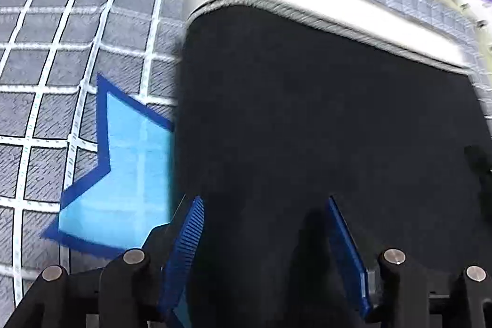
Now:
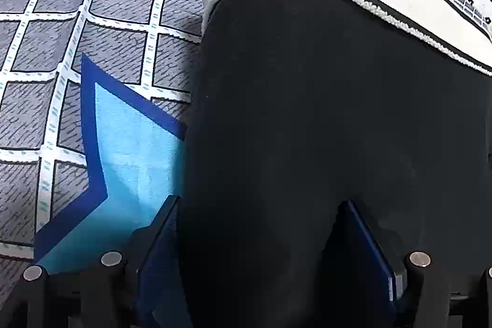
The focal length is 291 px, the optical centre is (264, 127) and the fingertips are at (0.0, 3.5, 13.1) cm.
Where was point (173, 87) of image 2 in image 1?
[163, 95]
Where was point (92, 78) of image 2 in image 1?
[104, 90]
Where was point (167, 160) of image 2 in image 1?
[161, 145]
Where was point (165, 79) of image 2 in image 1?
[157, 90]
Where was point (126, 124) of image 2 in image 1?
[129, 121]
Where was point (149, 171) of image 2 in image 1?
[146, 152]
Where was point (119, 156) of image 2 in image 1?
[123, 142]
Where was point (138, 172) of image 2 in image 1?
[137, 152]
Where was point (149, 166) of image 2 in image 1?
[146, 149]
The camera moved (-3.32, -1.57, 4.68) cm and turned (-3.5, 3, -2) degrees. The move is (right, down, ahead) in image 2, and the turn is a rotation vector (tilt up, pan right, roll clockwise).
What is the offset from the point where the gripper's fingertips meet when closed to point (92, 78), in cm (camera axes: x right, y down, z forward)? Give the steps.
Match in image 1: (104, 90)
Lens distortion: too large to triangulate
Depth: about 11.7 cm
Right of the camera: about -8.0 cm
Down from the camera: about -2.3 cm
From the fingertips = (right, down, depth) - fingertips = (-8.0, -2.3, 11.7) - (0.0, 3.5, 13.1) = (-8.0, -5.8, -1.4) cm
Between the fingers? no
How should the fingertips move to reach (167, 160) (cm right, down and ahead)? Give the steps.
Match in image 1: (161, 145)
Lens distortion: small
Without the rotation = (161, 145) rotated by (3.5, -3, 2) degrees = (143, 123)
Parallax in y = 123 - 160 = -37 px
Pixels from centre = 123 - 127 = -4 px
Depth = (focal length * move down - pixels from centre * move ahead) / parallax = (291 * (-1.57) - (-4) * 4.68) / (-37) = (-456.87 - (-18.72)) / (-37) = -438.15 / (-37) = 11.8 cm
Right of the camera: about -4.1 cm
Down from the camera: about 1.4 cm
From the fingertips = (right, down, depth) - fingertips = (-4.1, 1.4, 11.8) - (0.0, 3.5, 13.1) = (-4.1, -2.1, -1.3) cm
Between the fingers? no
